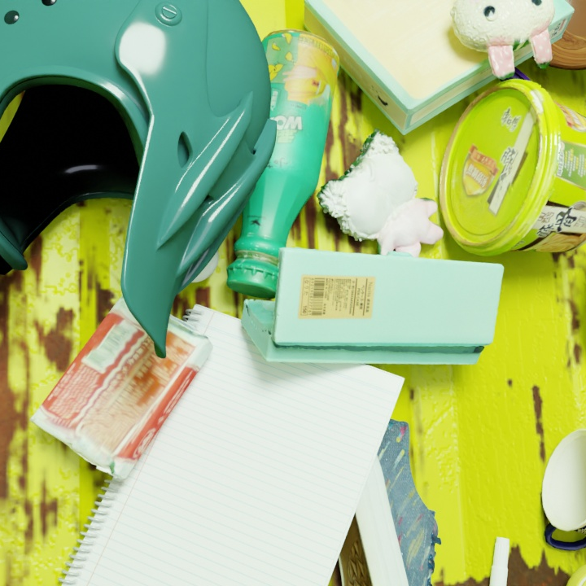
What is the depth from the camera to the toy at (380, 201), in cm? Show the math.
Edge pixels: (362, 147), (442, 237)
Actual size parallel to the image plane: about 10.3 cm
Size in pixels = sqrt((442 - 362)^2 + (237 - 147)^2) = 120 px
Focal length: about 750 px
Distance = focal length * actual size / size in pixels = 750 * 10.3 / 120 = 64.4 cm
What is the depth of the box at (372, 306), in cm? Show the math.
Edge pixels: (244, 303), (496, 316)
Actual size parallel to the image plane: about 19.1 cm
Size in pixels = sqrt((496 - 244)^2 + (316 - 303)^2) = 252 px
Distance = focal length * actual size / size in pixels = 750 * 19.1 / 252 = 56.8 cm
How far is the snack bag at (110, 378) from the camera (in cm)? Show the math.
Edge pixels: (174, 317), (78, 454)
Actual size parallel to the image plane: about 12.1 cm
Size in pixels = sqrt((174 - 78)^2 + (454 - 317)^2) = 167 px
Distance = focal length * actual size / size in pixels = 750 * 12.1 / 167 = 54.3 cm
